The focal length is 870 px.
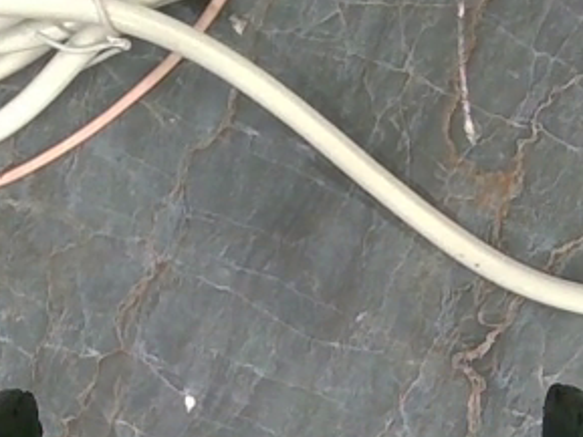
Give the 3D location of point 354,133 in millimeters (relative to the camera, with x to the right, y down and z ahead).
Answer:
(16, -21, 224)

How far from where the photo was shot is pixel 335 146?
215mm

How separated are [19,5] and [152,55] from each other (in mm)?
47

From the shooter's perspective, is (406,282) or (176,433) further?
(176,433)

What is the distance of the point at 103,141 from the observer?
0.804 ft

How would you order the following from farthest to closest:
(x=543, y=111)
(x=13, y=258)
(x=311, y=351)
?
1. (x=13, y=258)
2. (x=311, y=351)
3. (x=543, y=111)

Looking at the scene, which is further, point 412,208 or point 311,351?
point 311,351

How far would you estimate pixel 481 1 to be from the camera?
21.0cm

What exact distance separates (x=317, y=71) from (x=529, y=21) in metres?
0.052

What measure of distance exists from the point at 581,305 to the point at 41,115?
154 mm

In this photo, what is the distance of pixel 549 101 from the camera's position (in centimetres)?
20.9

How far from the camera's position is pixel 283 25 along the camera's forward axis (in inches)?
8.85

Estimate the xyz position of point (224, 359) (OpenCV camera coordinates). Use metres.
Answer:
(-0.019, 0.040, 0.245)

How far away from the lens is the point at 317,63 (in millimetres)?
224

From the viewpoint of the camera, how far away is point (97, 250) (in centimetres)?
25.1

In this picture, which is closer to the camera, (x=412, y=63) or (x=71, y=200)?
(x=412, y=63)

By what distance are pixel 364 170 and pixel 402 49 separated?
0.102 ft

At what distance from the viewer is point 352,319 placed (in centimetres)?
23.2

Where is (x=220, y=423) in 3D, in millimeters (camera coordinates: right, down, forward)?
(-21, 60, 249)

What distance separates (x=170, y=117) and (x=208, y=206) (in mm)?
26

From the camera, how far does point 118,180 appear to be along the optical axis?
0.246 m

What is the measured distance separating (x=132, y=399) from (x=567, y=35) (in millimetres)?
155

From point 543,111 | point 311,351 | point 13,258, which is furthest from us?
point 13,258
